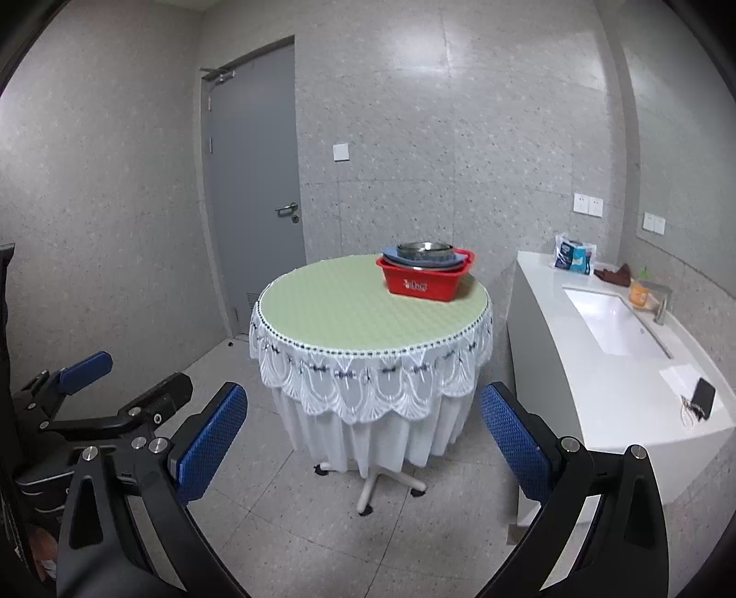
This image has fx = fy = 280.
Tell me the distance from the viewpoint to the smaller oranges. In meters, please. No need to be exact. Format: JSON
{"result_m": null}

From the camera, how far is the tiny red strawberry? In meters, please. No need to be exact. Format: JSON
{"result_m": null}

